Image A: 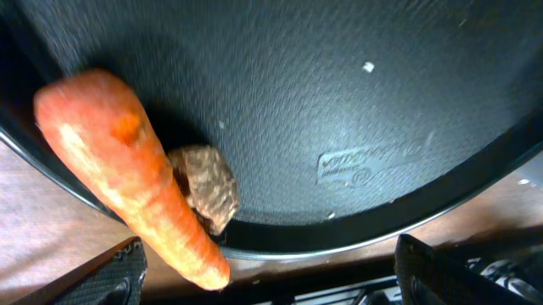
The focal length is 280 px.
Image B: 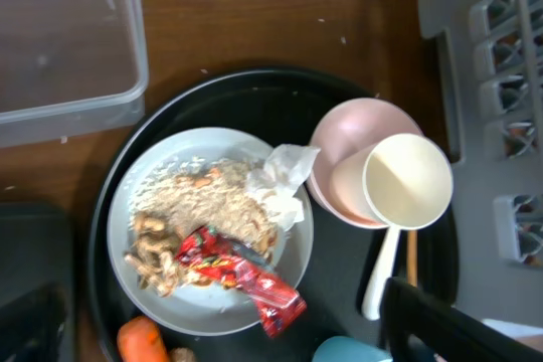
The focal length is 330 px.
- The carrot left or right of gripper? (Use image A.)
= left
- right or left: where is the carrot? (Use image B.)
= left
